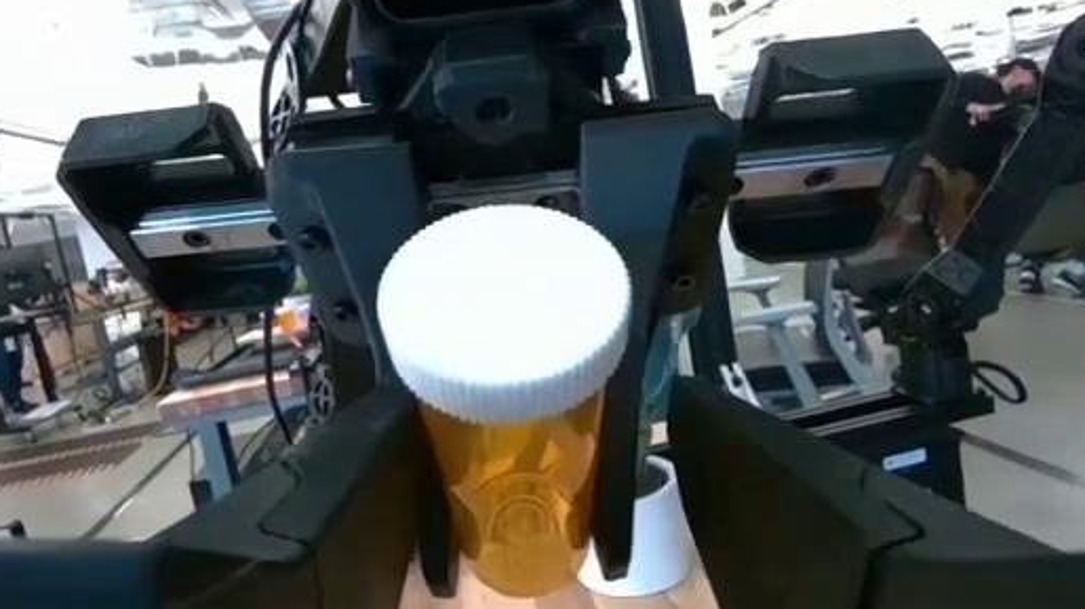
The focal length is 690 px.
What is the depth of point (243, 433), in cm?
190.7
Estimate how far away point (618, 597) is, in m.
0.522
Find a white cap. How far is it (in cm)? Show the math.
Pixel: (504, 298)
Edges: (380, 313), (628, 313)
Size in the image = 628 - 380 = 248 px
Physical size: about 2.9 cm
Depth = focal length * physical size / size in the image = 690 * 2.9 / 248 = 8.1 cm
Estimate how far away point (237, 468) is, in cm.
177.1
